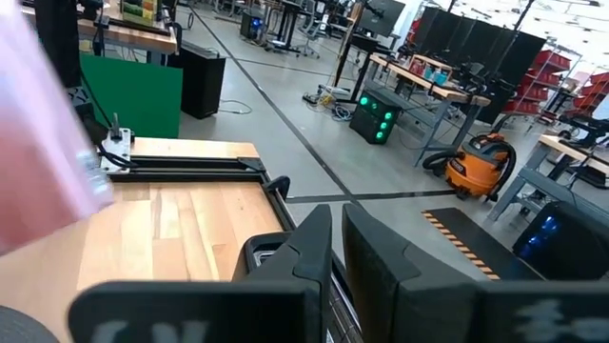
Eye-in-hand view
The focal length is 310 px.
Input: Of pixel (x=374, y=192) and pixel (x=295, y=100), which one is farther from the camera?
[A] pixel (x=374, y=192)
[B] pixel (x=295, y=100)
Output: [B]
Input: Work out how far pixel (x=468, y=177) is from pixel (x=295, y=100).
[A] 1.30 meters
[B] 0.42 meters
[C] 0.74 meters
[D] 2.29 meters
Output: [D]
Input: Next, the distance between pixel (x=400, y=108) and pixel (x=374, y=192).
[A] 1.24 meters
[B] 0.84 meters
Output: [A]
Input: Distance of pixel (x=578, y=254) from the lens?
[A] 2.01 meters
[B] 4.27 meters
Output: [A]
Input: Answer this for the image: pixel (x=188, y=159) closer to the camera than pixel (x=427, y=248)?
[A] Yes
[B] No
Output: [A]
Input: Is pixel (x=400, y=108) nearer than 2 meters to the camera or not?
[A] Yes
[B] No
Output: [B]
